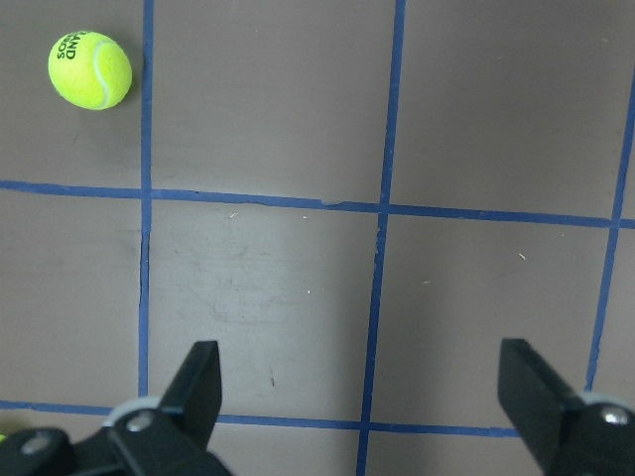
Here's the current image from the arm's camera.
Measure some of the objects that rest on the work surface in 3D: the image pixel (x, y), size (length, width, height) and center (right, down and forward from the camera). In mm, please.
- yellow tennis ball: [88, 69]; [62, 57, 63]; [-195, -147, 418] mm

